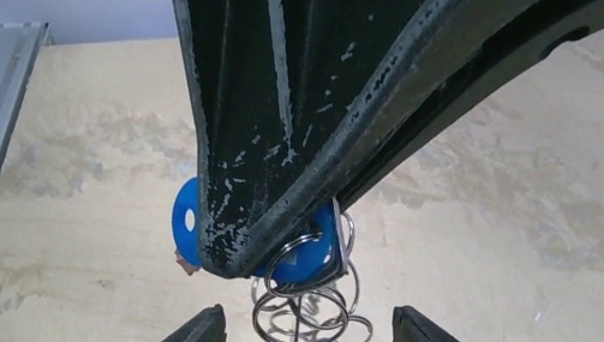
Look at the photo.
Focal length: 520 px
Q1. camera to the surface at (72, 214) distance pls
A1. 0.403 m

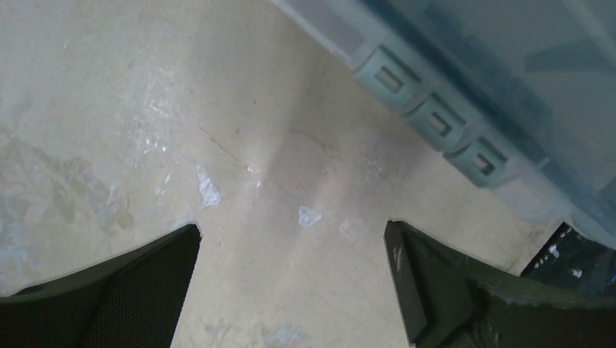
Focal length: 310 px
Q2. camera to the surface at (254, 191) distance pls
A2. 0.213 m

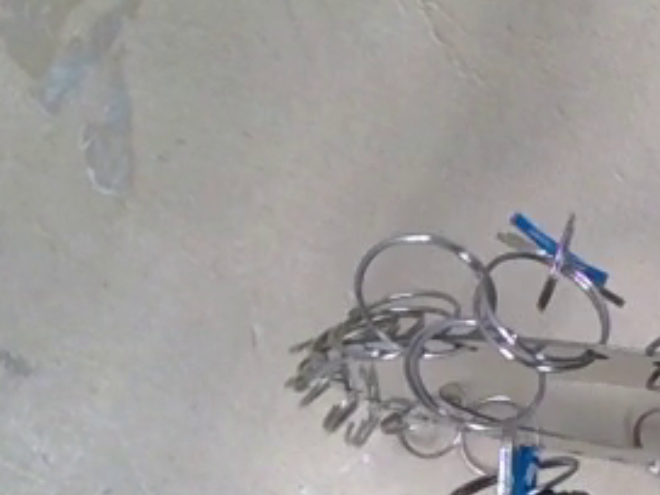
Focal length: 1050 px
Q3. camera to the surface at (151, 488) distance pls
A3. 0.299 m

